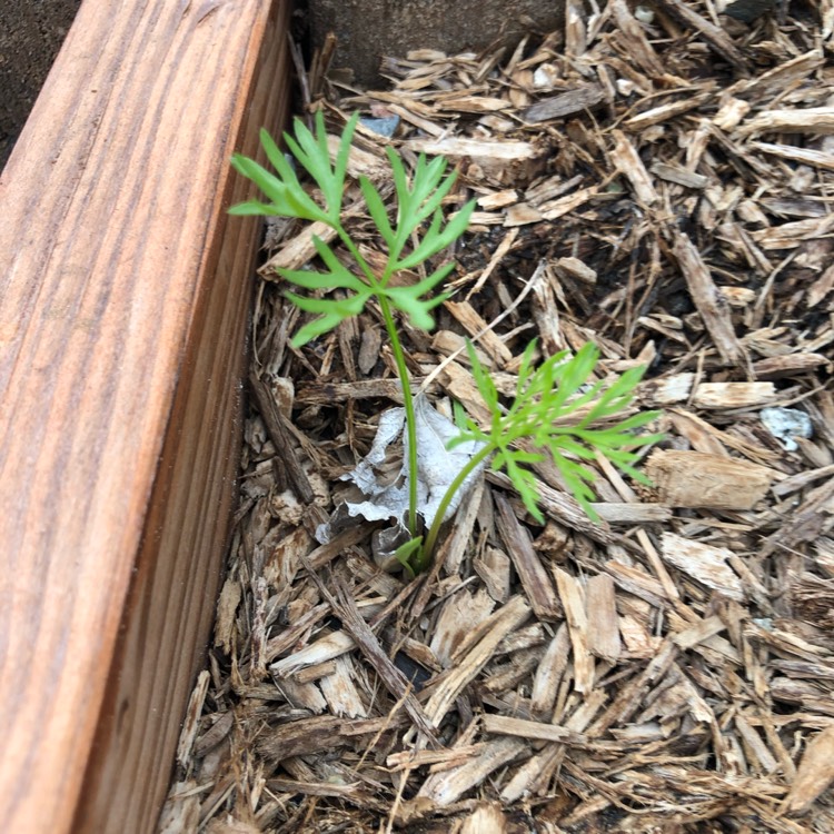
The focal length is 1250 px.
Query: Which is the more faraway one, the thin green stem @ <401, 378> or the crumpled dry leaf @ <396, 493>? Tell me briefly.
Result: The farther one is the crumpled dry leaf.
Query: Can you estimate how wide the thin green stem @ <401, 378> actually is? Use cm. Tell me briefly.
Result: 0.2 cm or so.
Query: camera to the splintered wood piece @ <375, 653> distance pls
Use cm. Tell me briefly.
Result: Maybe 28.8 cm.
Query: Length of the thin green stem @ <401, 378>? Use cm. Tell me briefly.
Result: Maybe 6.4 cm.
